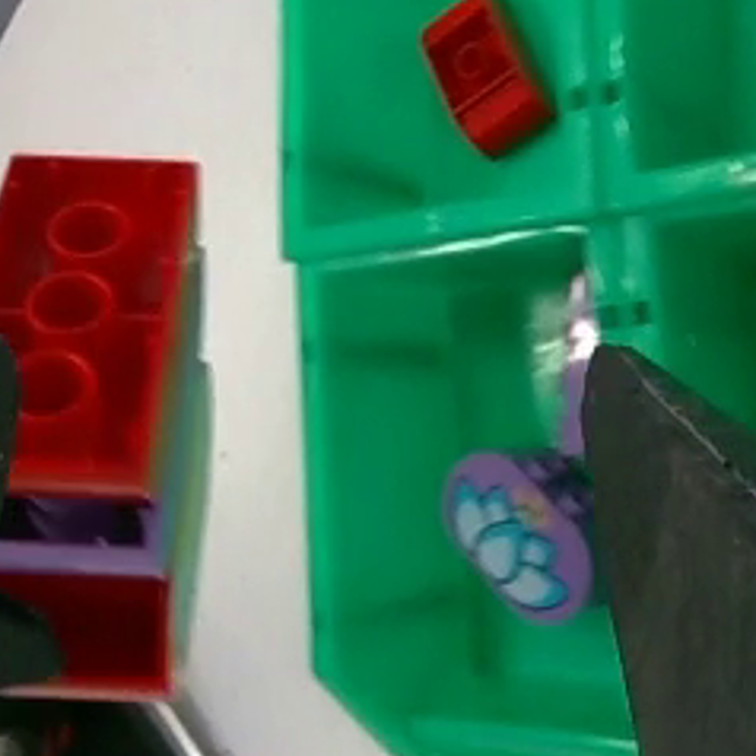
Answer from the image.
Cropping away the lower part of the picture bit by bit, which of the red lego at (493, 93) or the purple lego at (516, 506) is the last to remain?
A. the purple lego
B. the red lego
B

Should the camera swing left or right to bring the purple lego at (516, 506) toward the centre of the view?
A. right
B. left
A

